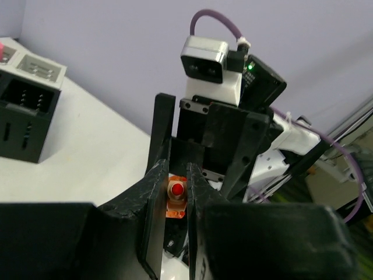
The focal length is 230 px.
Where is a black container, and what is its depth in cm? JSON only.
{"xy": [23, 117], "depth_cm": 40.3}
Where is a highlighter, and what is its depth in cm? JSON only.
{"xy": [177, 195], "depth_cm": 13.6}
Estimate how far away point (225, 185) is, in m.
0.215
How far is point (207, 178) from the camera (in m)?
0.275
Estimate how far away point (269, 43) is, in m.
0.604
